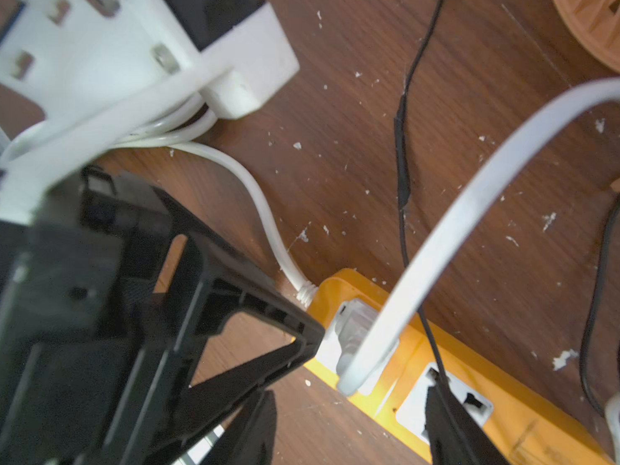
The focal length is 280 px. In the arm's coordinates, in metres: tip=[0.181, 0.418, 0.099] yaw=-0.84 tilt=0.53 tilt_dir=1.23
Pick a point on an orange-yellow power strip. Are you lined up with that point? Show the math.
Orange-yellow power strip: at (546, 445)
Going straight down, the gripper lands at: (371, 332)
Error right in the image ≈ 0.081 m
Error up in the image ≈ -0.031 m
Image right, in the arm's axes = (cos(yaw), sin(yaw)) = (cos(-0.84), sin(-0.84)) = (0.667, -0.745)
Image up, in the arm's axes = (-sin(yaw), cos(yaw)) = (0.745, 0.667)
Move = error right * image right + error up * image up = 0.081 * (0.667, -0.745) + (-0.031) * (0.745, 0.667) = (0.031, -0.081) m
Target = tip + move = (0.181, 0.418) + (0.031, -0.081) = (0.212, 0.337) m
Distance to move = sqrt(0.031^2 + (-0.081)^2) = 0.087 m
Lined up (within 0.02 m)? 0.087 >= 0.02, so no
